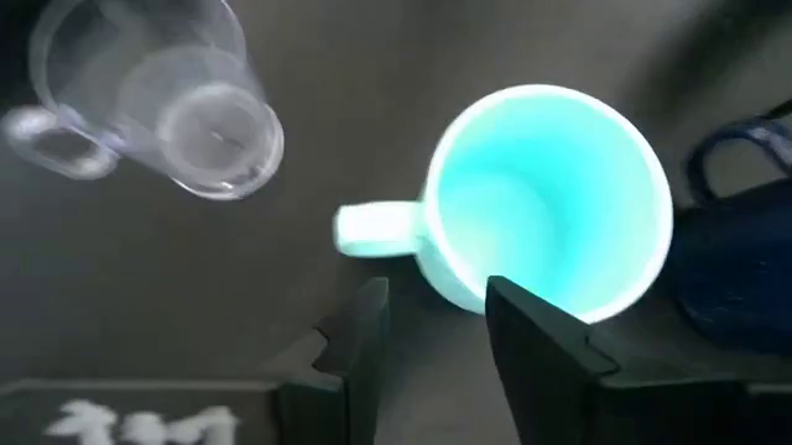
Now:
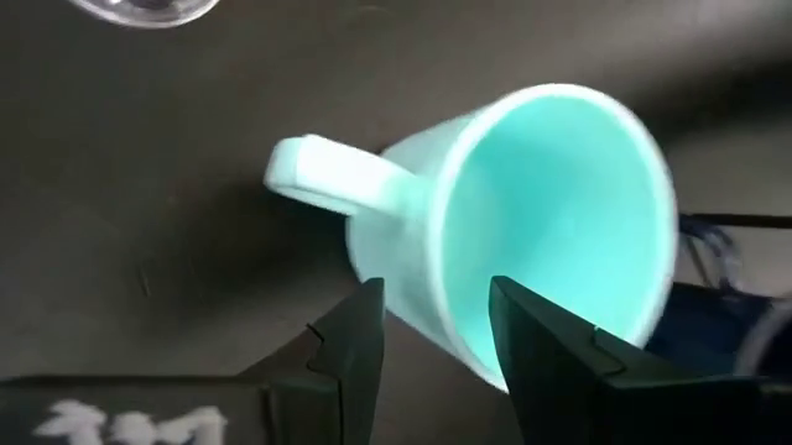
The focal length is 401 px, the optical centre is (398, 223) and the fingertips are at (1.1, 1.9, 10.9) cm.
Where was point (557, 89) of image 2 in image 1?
[510, 93]
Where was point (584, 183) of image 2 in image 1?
[583, 167]
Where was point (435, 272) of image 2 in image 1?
[458, 276]
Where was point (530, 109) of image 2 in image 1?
[494, 115]
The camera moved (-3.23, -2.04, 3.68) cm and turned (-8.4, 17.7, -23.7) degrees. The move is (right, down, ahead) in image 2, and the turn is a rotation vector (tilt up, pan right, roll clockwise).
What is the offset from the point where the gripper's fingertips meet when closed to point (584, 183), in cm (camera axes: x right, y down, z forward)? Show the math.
In image 1: (583, 167)
Lens distortion: small
Without the rotation = (583, 167) rotated by (8.4, -17.7, 23.7) degrees = (470, 165)
Disparity in x = 470 − 584 = -114 px
Pixels from centre = 470 − 398 = 72 px
Depth = (focal length × move right − pixels from centre × move ahead) / disparity = (401 × (-3.23) − 72 × 3.68) / (-114) = (-1295.23 − 264.96) / (-114) = -1560.19 / (-114) = 13.7 cm
Right of the camera = (x − centre x) × depth / focal length = (584 − 398) × 13.7 / 401 = 6.4 cm
Down from the camera = (y − centre y) × depth / focal length = (183 − 223) × 13.7 / 401 = -1.4 cm
From the fingertips = (right, down, depth) − fingertips = (6.4, -1.4, 13.7) − (1.1, 1.9, 10.9) = (5.3, -3.3, 2.8) cm
Would closing now pinch that exact spot? no
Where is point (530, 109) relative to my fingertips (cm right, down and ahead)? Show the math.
In image 1: (494, 115)
Lens distortion: small
Without the rotation = (494, 115) rotated by (8.4, -17.7, 23.7) degrees = (420, 80)
Disparity in x = 420 − 530 = -110 px
Pixels from centre = 420 − 398 = 22 px
Depth = (focal length × move right − pixels from centre × move ahead) / disparity = (401 × (-3.23) − 22 × 3.68) / (-110) = (-1295.23 − 80.96) / (-110) = -1376.19 / (-110) = 12.5 cm
Right of the camera = (x − centre x) × depth / focal length = (530 − 398) × 12.5 / 401 = 4.1 cm
Down from the camera = (y − centre y) × depth / focal length = (109 − 223) × 12.5 / 401 = -3.6 cm
From the fingertips = (right, down, depth) − fingertips = (4.1, -3.6, 12.5) − (1.1, 1.9, 10.9) = (3.0, -5.5, 1.6) cm
Would closing now pinch that exact spot? no
